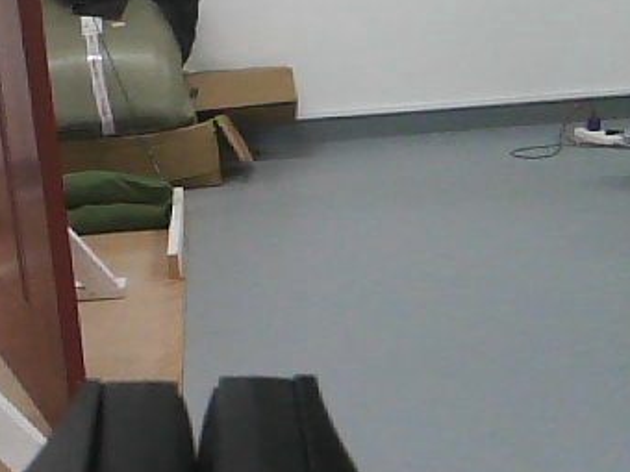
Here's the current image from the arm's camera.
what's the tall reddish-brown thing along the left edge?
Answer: it looks like a wooden door.
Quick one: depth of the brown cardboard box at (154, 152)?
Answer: 3.39 m
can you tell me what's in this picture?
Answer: it's a room with a mostly bare grey floor and a white wall, with cardboard and green bulky items on the left and a dark gripper at the bottom.
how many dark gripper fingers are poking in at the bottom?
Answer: two
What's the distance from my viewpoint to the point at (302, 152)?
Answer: 3.95 m
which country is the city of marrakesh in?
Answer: morocco
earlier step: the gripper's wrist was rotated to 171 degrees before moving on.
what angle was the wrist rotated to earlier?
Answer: it was rotated to 171 degrees.
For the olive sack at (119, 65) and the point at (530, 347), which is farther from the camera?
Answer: The olive sack at (119, 65)
